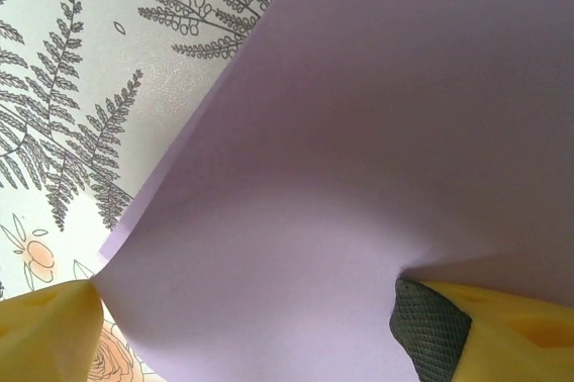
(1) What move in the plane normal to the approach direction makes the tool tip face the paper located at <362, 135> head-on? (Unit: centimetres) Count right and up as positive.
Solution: [2.0, 4.1]
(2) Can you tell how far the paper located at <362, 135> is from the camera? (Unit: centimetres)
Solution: 7.7
